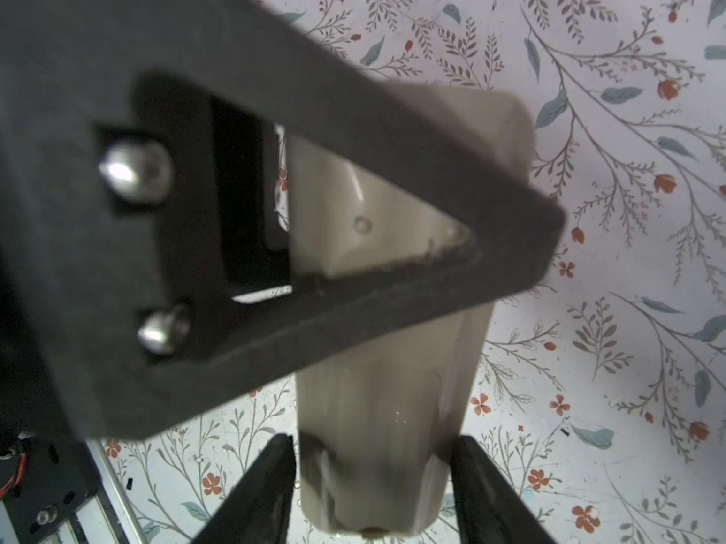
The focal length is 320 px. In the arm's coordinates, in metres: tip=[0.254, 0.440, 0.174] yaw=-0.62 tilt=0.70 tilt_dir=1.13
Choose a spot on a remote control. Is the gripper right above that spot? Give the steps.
Remote control: at (384, 389)
Spot straight below the gripper: (369, 453)
Gap right in the image: about 0.007 m
Gap up in the image: about 0.020 m
Image right, in the arm's axes = (cos(yaw), sin(yaw)) = (cos(-0.62), sin(-0.62)) = (0.814, -0.581)
Image up, in the arm's axes = (-sin(yaw), cos(yaw)) = (0.581, 0.814)
Move = gap right * image right + gap up * image up = 0.007 * (0.814, -0.581) + 0.020 * (0.581, 0.814) = (0.017, 0.012) m
Goal = tip + move = (0.254, 0.440) + (0.017, 0.012) = (0.271, 0.452) m
Distance to move = sqrt(0.017^2 + 0.012^2) = 0.021 m
Lined up (within 0.02 m)? 0.021 >= 0.02, so no
